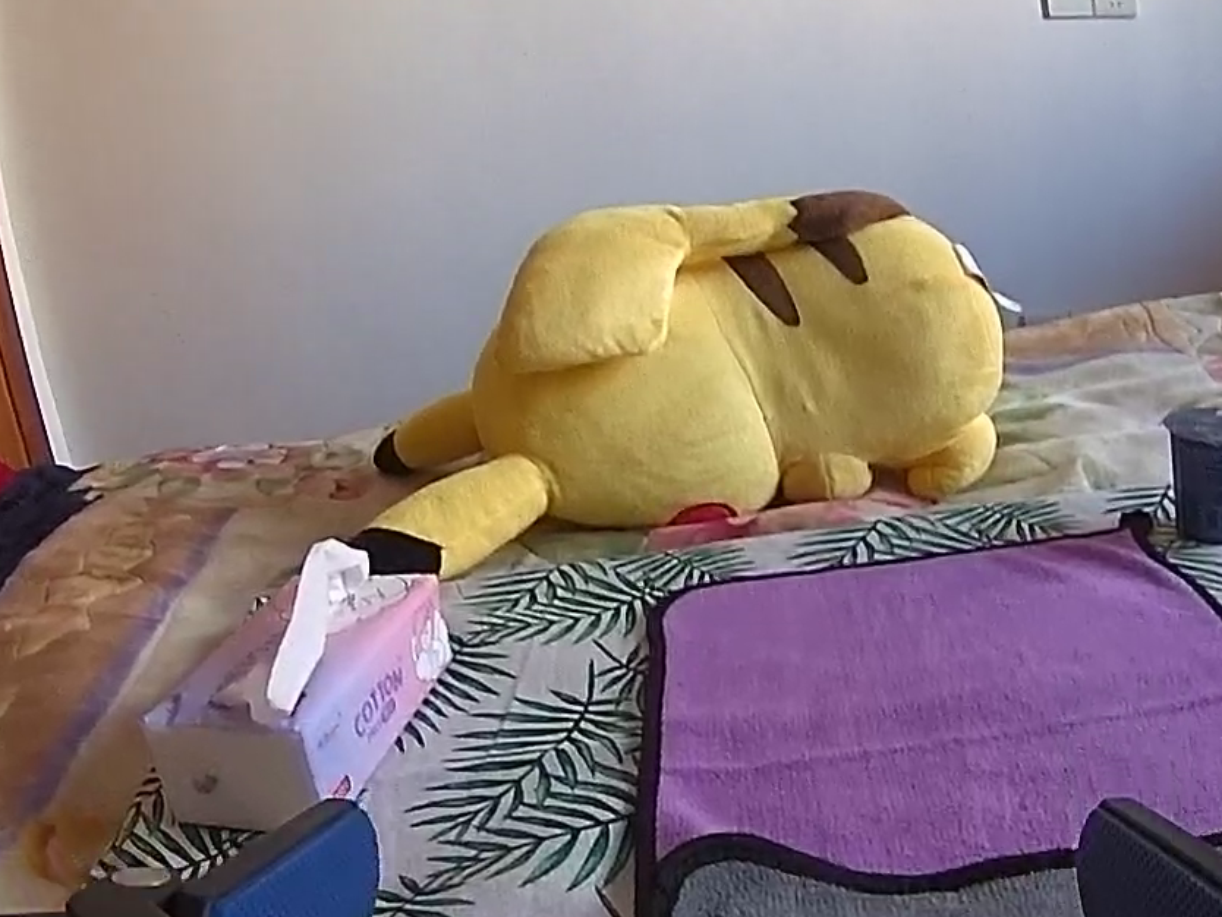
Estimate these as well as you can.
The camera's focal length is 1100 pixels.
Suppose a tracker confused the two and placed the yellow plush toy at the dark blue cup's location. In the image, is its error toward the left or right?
Right

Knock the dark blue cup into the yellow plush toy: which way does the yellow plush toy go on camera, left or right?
Left

